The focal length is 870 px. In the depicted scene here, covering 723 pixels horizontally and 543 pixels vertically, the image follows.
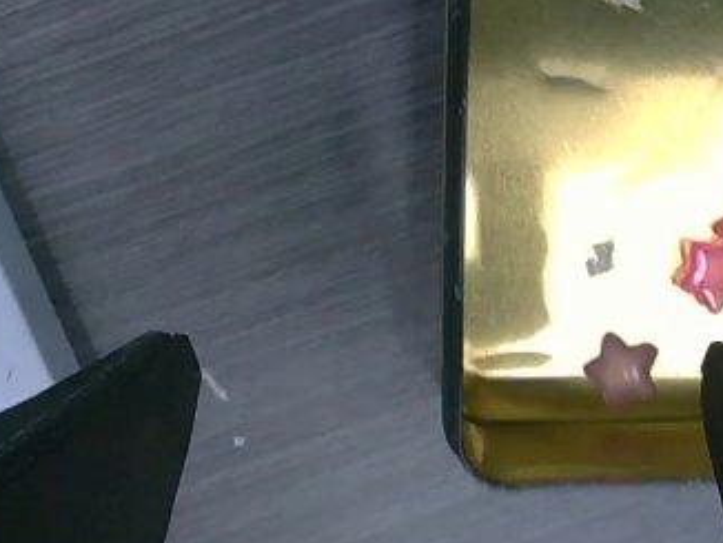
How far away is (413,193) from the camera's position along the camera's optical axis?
0.242 m

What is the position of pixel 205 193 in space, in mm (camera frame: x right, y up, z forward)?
(-42, 21, 243)

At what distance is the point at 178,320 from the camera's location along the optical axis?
0.249 m

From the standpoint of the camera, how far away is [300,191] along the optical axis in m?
0.242

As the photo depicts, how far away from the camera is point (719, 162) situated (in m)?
0.231

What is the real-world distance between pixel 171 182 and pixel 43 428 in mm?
146

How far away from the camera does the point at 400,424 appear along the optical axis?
252mm

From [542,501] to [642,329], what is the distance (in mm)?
60

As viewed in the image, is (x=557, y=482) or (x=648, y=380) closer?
(x=557, y=482)

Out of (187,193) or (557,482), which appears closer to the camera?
(557,482)

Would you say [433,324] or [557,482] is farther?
[433,324]

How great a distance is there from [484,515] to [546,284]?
0.071 meters

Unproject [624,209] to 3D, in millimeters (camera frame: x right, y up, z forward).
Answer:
(73, 17, 234)

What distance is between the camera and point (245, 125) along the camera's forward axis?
0.240 meters

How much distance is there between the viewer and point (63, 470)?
10.5cm

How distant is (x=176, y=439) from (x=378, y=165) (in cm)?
11.6

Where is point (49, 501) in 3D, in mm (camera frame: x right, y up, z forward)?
(-34, -26, 101)

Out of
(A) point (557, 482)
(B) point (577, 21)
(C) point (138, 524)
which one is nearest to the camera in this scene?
(C) point (138, 524)

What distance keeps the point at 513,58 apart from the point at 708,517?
14.8 centimetres

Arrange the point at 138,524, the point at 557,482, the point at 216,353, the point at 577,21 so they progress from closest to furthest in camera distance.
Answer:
1. the point at 138,524
2. the point at 557,482
3. the point at 577,21
4. the point at 216,353

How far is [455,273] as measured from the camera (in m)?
0.200

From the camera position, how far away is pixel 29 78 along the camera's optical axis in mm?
240

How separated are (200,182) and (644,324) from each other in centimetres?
12.9
